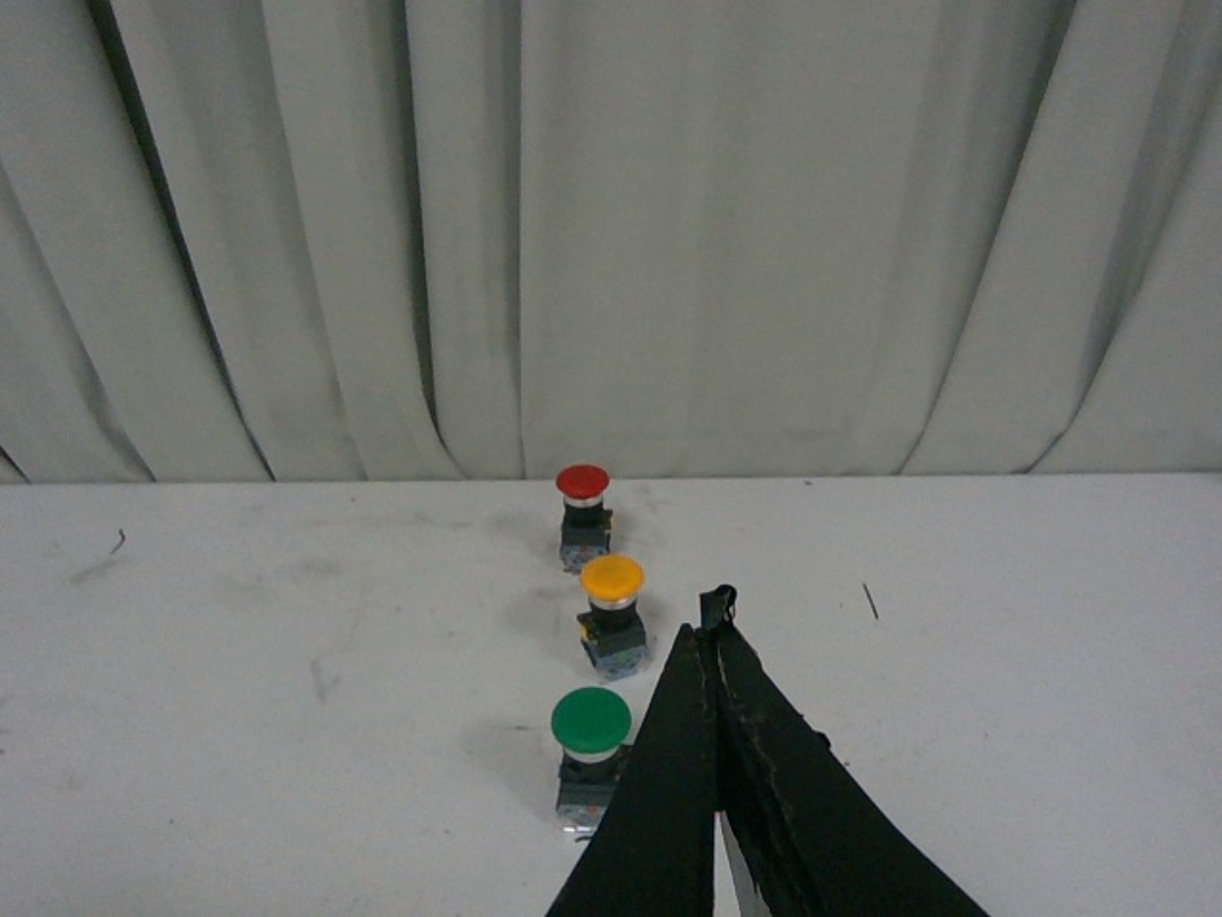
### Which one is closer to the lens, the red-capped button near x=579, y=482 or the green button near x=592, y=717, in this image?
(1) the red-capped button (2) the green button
(2) the green button

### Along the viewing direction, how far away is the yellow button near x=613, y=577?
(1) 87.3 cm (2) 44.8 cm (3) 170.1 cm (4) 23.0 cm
(2) 44.8 cm

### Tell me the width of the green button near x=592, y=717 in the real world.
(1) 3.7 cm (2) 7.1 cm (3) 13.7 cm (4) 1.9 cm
(1) 3.7 cm

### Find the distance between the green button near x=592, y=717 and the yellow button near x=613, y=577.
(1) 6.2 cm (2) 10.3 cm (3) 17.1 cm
(2) 10.3 cm

